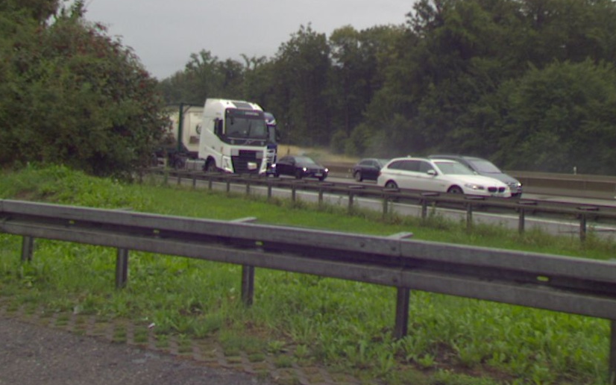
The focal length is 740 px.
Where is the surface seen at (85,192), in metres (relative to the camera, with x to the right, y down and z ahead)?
(-3.26, -0.02, 10.92)

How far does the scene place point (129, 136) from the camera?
13.9 m

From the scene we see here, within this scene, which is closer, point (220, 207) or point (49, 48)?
point (49, 48)

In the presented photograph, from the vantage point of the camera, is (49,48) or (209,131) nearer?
(49,48)

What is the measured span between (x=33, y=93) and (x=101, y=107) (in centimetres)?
123

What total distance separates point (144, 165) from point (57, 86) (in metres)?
2.33

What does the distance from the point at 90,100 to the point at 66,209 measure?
3.41 metres

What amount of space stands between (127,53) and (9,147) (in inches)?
121

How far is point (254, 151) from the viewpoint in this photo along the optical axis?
35355 mm

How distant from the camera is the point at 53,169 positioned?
12.0 m

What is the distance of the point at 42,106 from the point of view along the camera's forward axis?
40.8 ft

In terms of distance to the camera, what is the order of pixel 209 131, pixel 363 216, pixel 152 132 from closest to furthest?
1. pixel 152 132
2. pixel 363 216
3. pixel 209 131

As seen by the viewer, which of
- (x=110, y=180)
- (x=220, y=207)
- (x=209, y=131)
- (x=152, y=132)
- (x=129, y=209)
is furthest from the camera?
(x=209, y=131)

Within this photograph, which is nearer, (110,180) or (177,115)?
(110,180)

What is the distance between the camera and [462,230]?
15171 mm

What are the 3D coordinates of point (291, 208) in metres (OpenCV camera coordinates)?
(-0.46, 0.40, 20.55)

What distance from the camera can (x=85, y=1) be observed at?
762 inches

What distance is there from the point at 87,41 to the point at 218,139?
21.3m

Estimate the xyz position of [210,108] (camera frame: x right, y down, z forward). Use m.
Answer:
(-4.74, -3.96, 35.91)

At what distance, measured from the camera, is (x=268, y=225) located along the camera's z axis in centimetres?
1832

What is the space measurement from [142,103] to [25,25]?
314 cm

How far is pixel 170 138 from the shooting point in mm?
14379

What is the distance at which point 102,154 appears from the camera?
42.9ft
